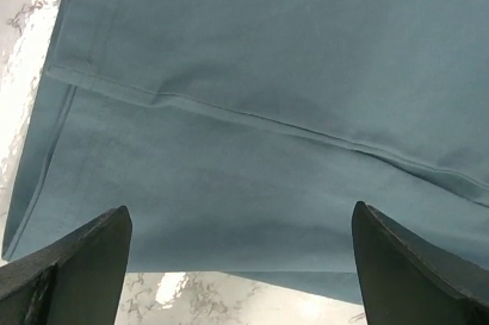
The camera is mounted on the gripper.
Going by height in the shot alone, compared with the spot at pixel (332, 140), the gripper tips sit lower.
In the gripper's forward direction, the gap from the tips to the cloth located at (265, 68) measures 14.1 centimeters.
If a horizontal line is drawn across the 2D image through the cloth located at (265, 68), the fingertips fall below it.
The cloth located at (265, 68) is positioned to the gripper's right.
